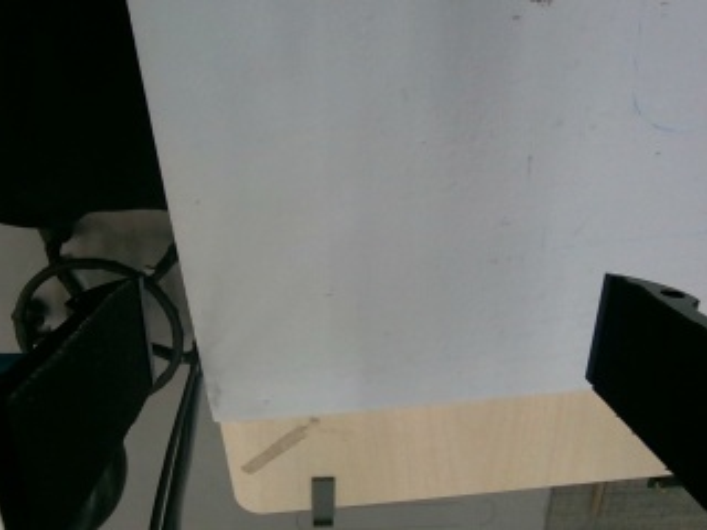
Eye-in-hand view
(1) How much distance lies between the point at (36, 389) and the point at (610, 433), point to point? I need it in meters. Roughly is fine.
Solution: About 0.50 meters
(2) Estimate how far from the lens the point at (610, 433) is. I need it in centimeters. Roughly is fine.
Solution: About 45 centimeters
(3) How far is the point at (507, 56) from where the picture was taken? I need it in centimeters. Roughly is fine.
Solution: About 30 centimeters
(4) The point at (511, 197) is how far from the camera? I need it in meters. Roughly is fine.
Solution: About 0.33 meters
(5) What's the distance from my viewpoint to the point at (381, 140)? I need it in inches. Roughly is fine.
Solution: About 12 inches
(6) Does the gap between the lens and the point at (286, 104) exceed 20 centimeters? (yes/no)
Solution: Yes
